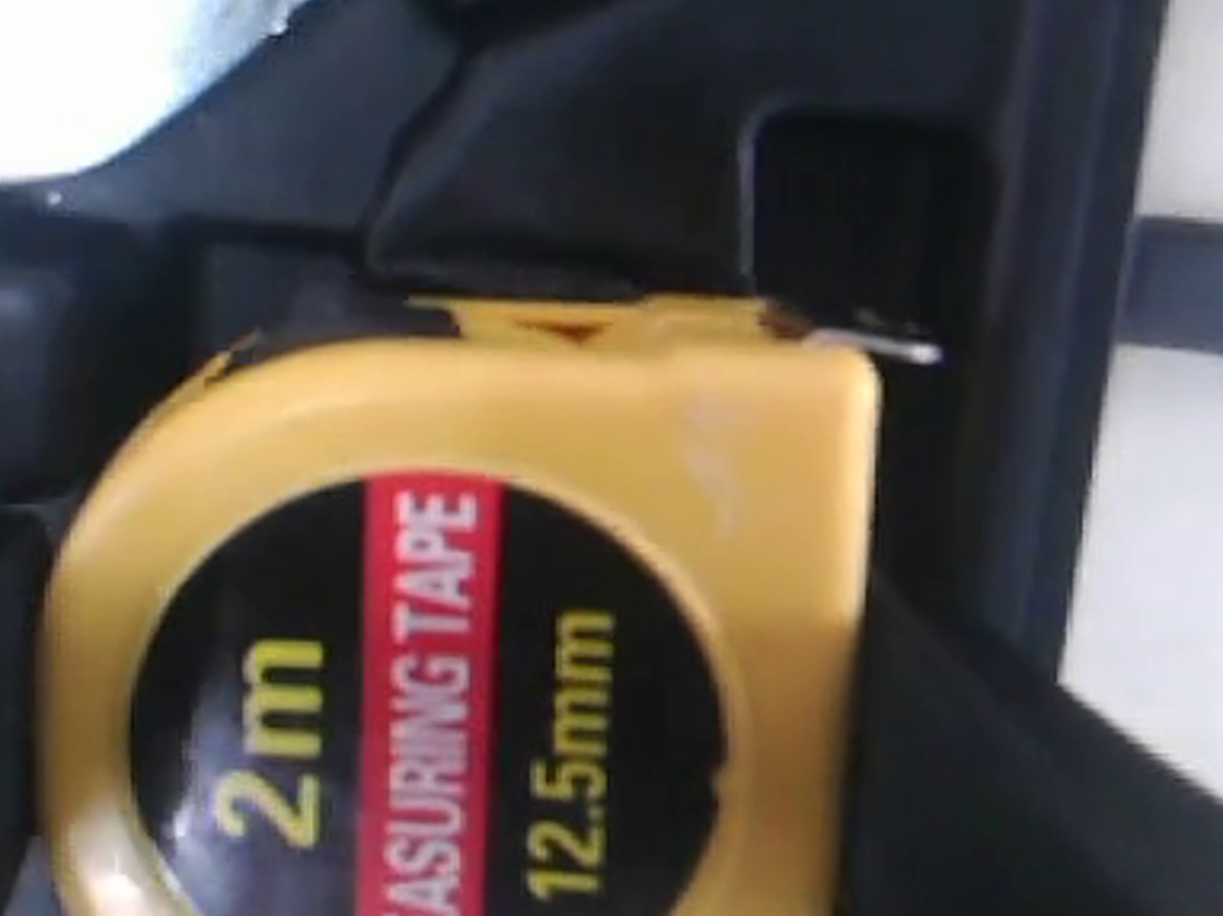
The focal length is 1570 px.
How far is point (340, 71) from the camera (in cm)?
12.5
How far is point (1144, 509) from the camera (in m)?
0.146
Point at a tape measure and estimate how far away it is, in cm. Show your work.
Location: (448, 646)
Edges: (43, 695), (844, 695)
Size in pixels = 844 - 43 = 801 px
Physical size ≈ 5.4 cm
Distance from the camera = focal length × physical size / size in pixels = 1570 × 5.4 / 801 = 10.6 cm
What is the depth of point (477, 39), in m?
0.123
